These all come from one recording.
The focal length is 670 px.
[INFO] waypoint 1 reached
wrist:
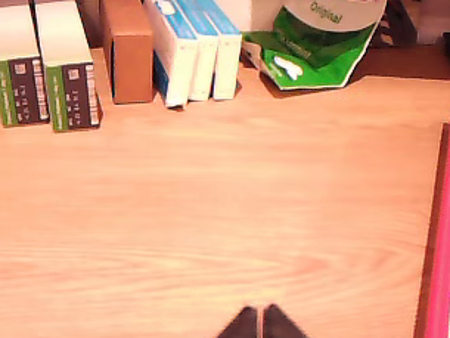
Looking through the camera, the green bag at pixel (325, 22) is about 58 cm away.
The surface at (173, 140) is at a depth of 46 cm.
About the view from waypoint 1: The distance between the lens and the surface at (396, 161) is 44 cm.
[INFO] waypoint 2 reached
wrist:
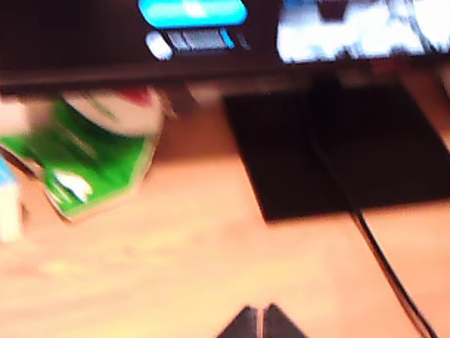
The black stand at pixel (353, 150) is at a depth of 60 cm.
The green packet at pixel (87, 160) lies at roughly 56 cm from the camera.
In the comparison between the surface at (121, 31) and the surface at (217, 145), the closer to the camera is the surface at (121, 31).
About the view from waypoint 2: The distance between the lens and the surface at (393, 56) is 49 cm.
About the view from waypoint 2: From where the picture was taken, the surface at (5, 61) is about 44 cm away.
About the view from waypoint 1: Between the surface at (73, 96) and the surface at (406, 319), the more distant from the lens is the surface at (73, 96).
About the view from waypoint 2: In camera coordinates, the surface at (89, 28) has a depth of 44 cm.
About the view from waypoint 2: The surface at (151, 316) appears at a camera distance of 45 cm.
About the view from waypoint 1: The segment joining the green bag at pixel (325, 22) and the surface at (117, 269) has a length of 33 cm.
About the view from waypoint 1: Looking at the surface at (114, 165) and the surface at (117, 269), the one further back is the surface at (114, 165).
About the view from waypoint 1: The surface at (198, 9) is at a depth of 54 cm.
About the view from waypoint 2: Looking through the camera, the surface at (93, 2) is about 43 cm away.
